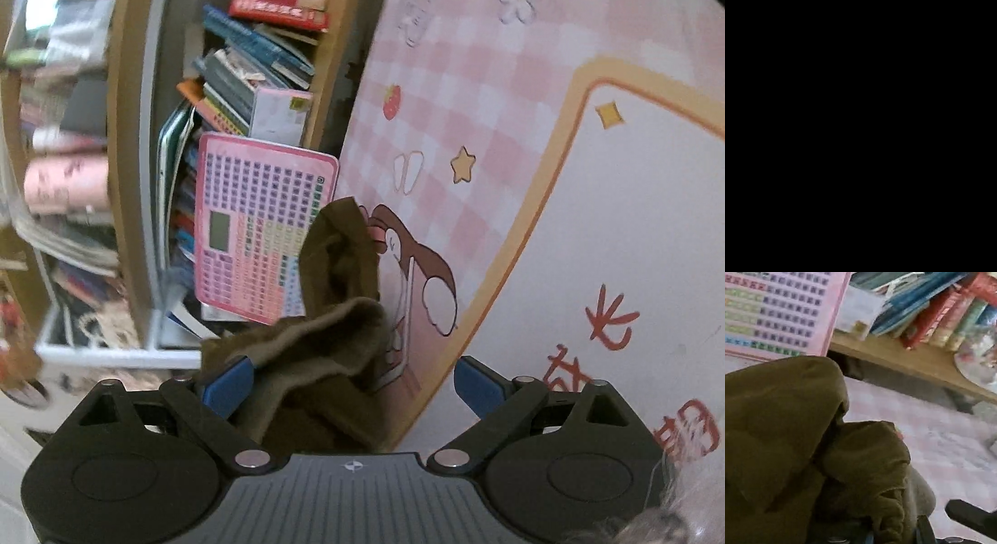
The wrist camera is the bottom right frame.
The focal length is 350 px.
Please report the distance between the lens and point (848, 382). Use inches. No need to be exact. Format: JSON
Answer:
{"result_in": 21}
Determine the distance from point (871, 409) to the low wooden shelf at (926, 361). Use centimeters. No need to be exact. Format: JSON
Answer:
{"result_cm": 19}
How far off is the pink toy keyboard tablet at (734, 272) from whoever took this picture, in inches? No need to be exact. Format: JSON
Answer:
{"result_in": 16}
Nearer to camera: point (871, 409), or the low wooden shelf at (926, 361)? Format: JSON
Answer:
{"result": "point (871, 409)"}
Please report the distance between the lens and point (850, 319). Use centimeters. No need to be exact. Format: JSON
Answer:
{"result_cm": 54}
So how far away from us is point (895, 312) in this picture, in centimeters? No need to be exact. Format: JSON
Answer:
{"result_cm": 59}
